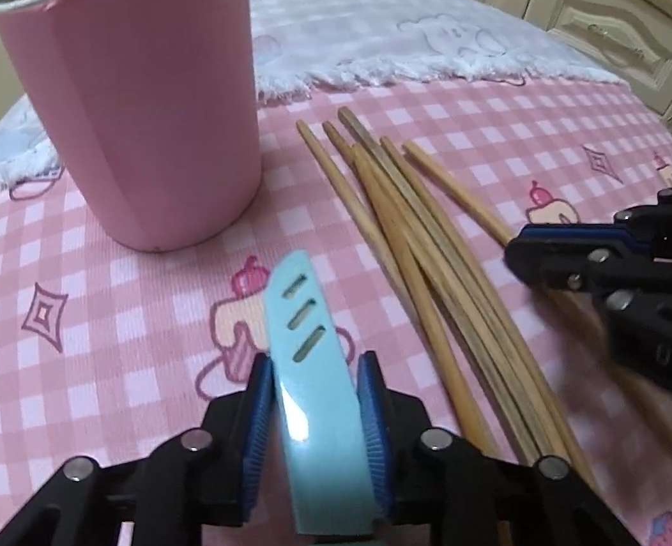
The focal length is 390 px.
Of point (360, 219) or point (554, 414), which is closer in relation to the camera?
point (554, 414)

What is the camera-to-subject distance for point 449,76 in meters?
0.219

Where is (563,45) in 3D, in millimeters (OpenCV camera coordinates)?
(215, -208, 275)

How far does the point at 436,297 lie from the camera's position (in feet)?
0.481

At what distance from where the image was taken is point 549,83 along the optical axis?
23.6cm

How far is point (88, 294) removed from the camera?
133 mm

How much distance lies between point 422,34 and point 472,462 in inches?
10.69

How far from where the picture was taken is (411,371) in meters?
0.131

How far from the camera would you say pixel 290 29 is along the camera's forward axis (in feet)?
0.757

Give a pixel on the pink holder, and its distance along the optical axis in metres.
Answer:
[137, 95], 0.084 metres

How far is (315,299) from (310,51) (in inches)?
6.63

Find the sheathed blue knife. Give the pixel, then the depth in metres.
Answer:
(309,350), 0.121 metres

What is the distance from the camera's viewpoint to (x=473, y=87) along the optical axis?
0.218 meters

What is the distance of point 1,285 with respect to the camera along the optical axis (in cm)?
12.9

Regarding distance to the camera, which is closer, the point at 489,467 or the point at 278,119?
the point at 489,467

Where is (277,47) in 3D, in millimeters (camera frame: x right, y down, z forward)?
(-35, -142, 217)

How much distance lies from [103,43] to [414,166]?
0.143 meters

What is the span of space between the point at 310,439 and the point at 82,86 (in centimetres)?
11.4

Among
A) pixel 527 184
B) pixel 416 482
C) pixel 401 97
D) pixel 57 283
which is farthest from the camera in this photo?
pixel 401 97
